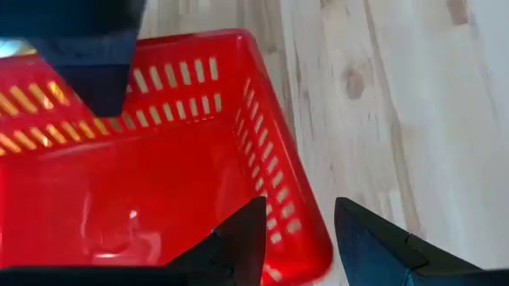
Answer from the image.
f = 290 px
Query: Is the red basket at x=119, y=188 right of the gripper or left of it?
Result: left
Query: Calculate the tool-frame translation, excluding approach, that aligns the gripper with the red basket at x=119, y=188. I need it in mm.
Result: left: 140 / down: 44
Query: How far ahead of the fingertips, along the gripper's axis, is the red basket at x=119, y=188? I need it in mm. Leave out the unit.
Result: 113
